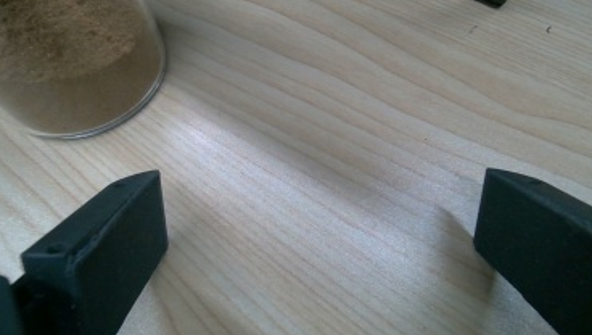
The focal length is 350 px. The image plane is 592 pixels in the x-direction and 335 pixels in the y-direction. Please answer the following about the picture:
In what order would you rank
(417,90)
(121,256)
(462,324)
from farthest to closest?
(417,90), (462,324), (121,256)

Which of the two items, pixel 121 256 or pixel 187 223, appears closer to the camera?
pixel 121 256

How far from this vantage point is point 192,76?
142 millimetres

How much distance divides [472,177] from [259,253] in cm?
7.8

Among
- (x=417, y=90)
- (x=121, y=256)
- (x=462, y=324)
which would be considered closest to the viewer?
(x=121, y=256)

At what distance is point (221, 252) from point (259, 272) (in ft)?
0.046

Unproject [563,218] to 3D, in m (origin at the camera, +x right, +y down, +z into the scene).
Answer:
(0.050, 0.009, 0.066)

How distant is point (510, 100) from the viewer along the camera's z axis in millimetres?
141

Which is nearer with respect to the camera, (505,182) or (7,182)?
(505,182)

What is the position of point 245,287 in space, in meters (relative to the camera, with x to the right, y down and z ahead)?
(-0.015, 0.036, 0.106)

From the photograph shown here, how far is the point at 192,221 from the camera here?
0.115m

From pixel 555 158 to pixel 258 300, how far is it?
117 mm

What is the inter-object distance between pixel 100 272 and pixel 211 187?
6.2 centimetres

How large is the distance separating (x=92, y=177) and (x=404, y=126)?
115 millimetres

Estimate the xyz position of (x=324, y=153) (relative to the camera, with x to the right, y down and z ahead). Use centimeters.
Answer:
(1.0, -0.5, 12.8)

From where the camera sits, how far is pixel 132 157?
0.409 feet

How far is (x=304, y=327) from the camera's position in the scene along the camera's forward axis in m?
0.101

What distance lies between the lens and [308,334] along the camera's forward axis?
0.101m

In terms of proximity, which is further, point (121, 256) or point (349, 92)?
point (349, 92)

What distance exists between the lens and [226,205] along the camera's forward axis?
11.8 centimetres

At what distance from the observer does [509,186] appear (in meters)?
0.080

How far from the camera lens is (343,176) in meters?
0.124

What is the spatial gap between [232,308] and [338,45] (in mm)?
113
